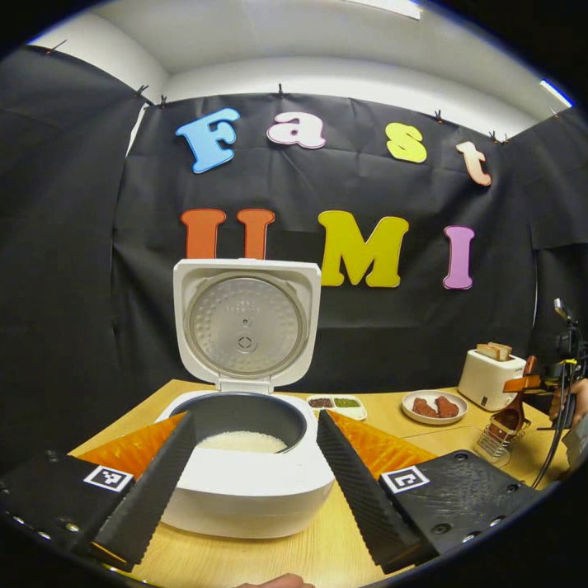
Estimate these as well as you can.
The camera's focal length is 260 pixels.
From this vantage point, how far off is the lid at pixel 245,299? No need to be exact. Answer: 15 inches
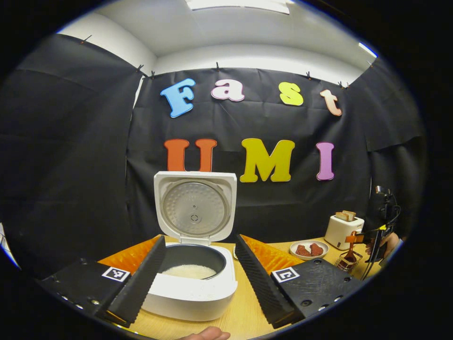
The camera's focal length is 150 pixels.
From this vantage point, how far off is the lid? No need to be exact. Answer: 15 inches
